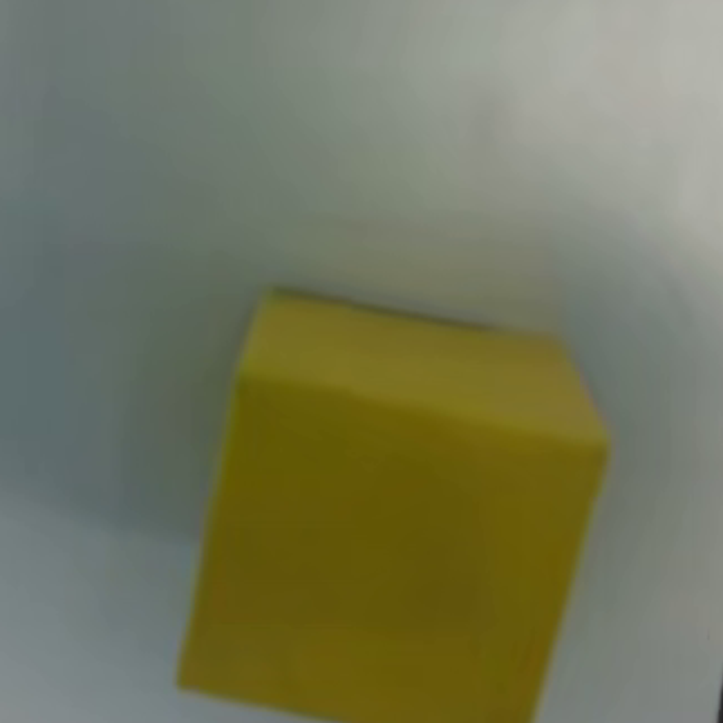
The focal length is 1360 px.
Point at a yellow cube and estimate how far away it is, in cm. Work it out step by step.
Pixel: (397, 533)
Opposite edges: (218, 480), (576, 562)
Span in the image = √((576 − 218)² + (562 − 480)²) = 367 px
Actual span ≈ 4.0 cm
Distance from the camera = focal length × actual span / span in the image = 1360 × 4.0 / 367 = 14.8 cm
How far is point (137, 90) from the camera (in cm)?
17.8
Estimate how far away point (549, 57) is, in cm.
17.0
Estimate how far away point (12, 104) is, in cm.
18.1
